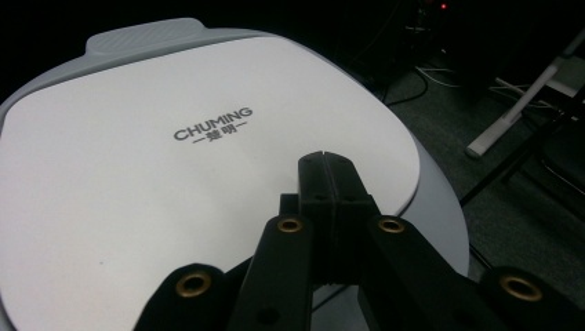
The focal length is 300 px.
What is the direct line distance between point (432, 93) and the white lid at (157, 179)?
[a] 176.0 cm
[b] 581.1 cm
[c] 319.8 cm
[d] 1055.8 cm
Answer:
a
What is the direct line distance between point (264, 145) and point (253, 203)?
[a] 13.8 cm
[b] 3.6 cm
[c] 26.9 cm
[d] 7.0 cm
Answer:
b
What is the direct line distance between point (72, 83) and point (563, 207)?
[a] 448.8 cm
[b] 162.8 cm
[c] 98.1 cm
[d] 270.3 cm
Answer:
b
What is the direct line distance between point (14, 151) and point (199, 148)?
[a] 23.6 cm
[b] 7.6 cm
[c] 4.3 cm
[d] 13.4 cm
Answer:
b
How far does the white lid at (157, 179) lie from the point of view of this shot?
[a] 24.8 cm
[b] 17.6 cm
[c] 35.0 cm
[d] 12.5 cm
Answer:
d
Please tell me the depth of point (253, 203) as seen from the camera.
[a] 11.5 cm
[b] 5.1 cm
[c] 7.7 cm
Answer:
a
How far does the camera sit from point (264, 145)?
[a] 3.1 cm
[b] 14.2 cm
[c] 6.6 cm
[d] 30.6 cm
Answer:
b
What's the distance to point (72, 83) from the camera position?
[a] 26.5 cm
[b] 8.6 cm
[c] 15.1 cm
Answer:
c
